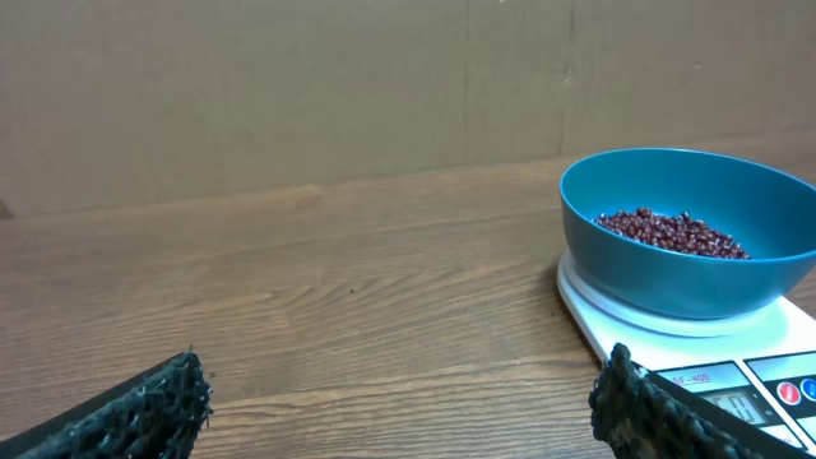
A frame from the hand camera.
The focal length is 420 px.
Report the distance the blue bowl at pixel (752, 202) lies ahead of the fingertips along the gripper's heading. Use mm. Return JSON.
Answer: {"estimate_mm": 225}
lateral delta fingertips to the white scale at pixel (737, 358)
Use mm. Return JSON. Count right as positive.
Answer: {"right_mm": 211}
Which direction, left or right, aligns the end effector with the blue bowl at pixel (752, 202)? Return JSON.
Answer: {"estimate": "right"}
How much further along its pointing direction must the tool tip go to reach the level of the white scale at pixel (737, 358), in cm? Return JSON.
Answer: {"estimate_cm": 13.0}
